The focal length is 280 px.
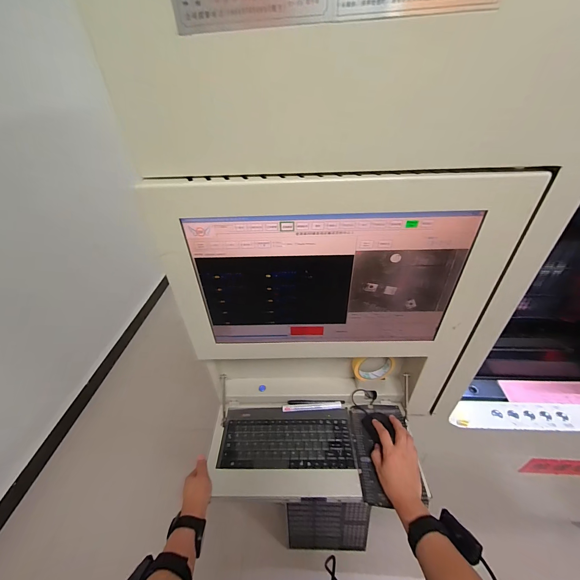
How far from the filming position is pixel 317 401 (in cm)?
69.1

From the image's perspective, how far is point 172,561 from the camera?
41.5 cm

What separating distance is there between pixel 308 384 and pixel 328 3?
2.222 ft

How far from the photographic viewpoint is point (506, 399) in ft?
2.931

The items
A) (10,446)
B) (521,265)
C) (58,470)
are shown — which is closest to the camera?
(521,265)

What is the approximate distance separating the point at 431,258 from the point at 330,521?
1057 mm

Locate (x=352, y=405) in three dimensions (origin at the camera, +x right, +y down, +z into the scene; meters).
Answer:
(0.151, 0.278, 0.680)

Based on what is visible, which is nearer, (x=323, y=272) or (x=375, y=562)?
(x=323, y=272)

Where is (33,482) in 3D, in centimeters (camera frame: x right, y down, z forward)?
(-111.0, 83.3, 122.6)

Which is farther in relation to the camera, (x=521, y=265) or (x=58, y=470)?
(x=58, y=470)

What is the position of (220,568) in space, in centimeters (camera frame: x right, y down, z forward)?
(-23.6, 94.3, 96.0)

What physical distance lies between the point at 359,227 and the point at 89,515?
1.833 m

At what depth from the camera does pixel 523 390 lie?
0.920 m

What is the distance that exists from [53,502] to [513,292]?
188.9 cm

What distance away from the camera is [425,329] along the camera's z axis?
508 mm

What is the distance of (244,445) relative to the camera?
1.986 ft

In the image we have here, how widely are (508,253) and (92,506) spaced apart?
76.36 inches

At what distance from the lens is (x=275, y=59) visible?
2.151 ft

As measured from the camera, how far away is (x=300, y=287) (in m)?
0.451

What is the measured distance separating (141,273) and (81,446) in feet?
3.194

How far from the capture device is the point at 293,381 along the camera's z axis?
2.339ft

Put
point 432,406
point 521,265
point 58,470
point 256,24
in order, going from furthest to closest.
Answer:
point 58,470
point 432,406
point 521,265
point 256,24

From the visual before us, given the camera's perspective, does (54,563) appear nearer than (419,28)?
No
